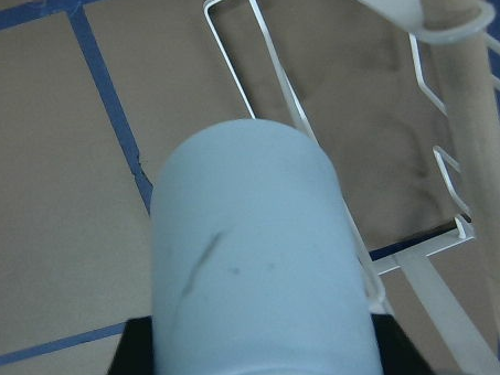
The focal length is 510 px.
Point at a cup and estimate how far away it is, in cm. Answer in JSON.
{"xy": [256, 266], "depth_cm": 13.8}
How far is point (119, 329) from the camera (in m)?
0.396
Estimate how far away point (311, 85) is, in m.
0.321
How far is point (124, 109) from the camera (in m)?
0.319
